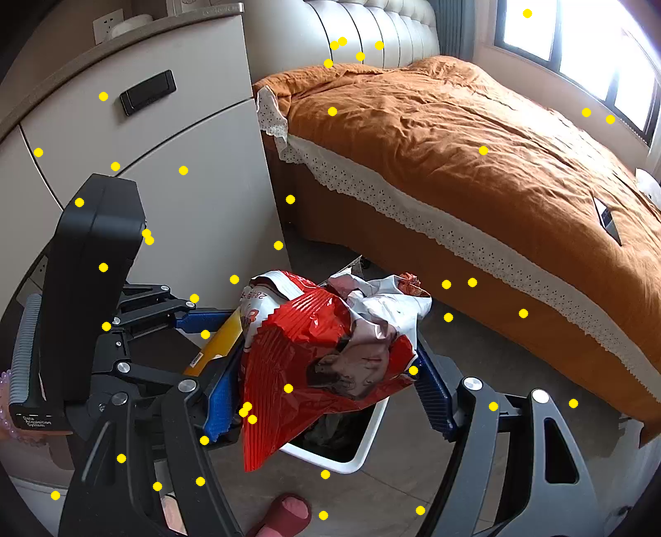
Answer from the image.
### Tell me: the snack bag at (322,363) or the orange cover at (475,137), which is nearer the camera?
The snack bag

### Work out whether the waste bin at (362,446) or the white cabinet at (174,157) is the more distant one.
The waste bin

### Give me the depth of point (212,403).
6.5 centimeters

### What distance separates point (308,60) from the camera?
53.4 centimeters

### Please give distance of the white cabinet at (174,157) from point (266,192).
21.9 centimeters

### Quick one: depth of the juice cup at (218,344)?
14.7 centimeters

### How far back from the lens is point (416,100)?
56.2 centimeters

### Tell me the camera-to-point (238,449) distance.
53.5 centimeters

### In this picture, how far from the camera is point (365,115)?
47.5 centimeters

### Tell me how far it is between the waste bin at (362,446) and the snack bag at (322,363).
33.7 centimeters

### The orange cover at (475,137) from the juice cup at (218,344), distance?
62.9 centimeters

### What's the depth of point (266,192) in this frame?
47.5 centimeters

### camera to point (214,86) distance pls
25.9 centimeters

